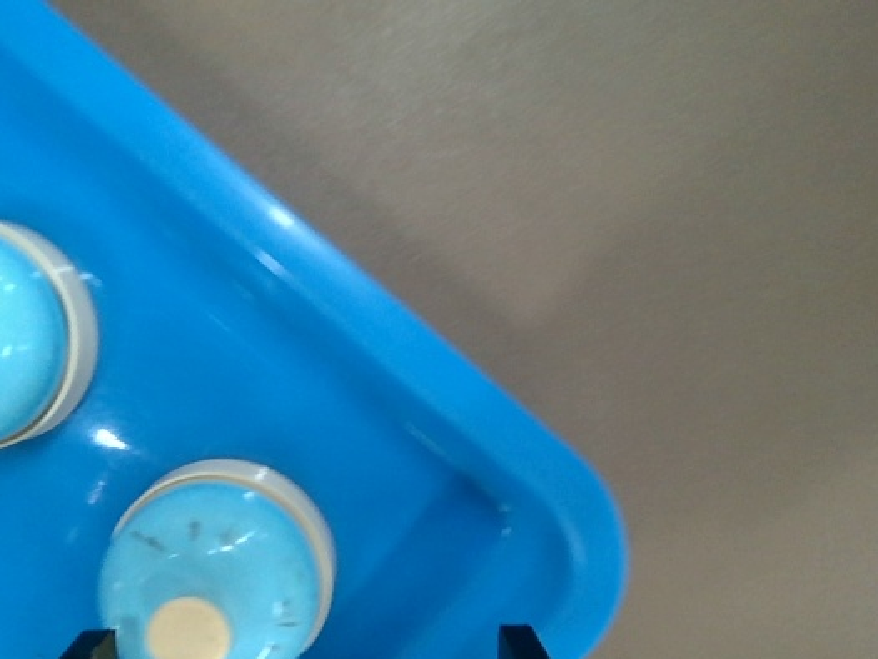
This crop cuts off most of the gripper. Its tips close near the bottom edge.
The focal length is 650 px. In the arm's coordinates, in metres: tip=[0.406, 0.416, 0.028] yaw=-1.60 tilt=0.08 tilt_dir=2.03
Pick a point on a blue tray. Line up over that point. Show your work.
Blue tray: pixel (252, 346)
Where the gripper would land: (308, 638)
Gap right in the image ~ -0.018 m
Gap up in the image ~ 0.073 m
Image right, in the arm's axes = (cos(yaw), sin(yaw)) = (cos(-1.60), sin(-1.60)) = (-0.029, -1.000)
Image up, in the arm's axes = (-sin(yaw), cos(yaw)) = (1.000, -0.029)
Move = gap right * image right + gap up * image up = -0.018 * (-0.029, -1.000) + 0.073 * (1.000, -0.029) = (0.074, 0.016) m
Target = tip + move = (0.406, 0.416) + (0.074, 0.016) = (0.480, 0.432) m
Distance to move = sqrt(0.074**2 + 0.016**2) = 0.076 m
Lined up before the move (within 0.02 m)? 0.076 >= 0.02, so no
